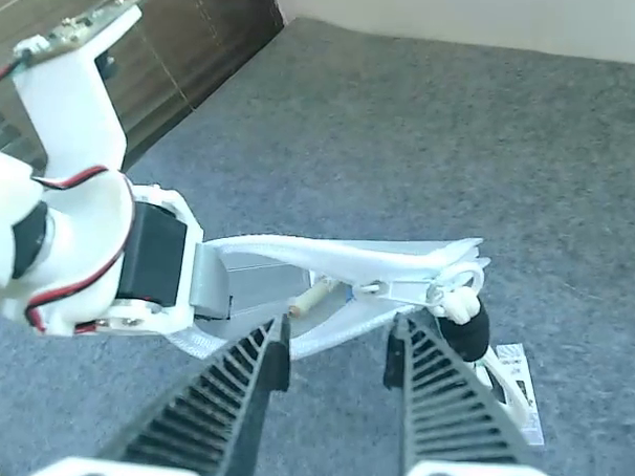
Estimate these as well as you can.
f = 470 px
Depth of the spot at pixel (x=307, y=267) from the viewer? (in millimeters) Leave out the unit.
173
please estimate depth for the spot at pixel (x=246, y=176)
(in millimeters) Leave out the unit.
512
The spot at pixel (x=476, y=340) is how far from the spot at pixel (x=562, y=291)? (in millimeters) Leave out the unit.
172
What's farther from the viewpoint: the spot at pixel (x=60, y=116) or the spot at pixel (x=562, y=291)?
spot at pixel (x=562, y=291)
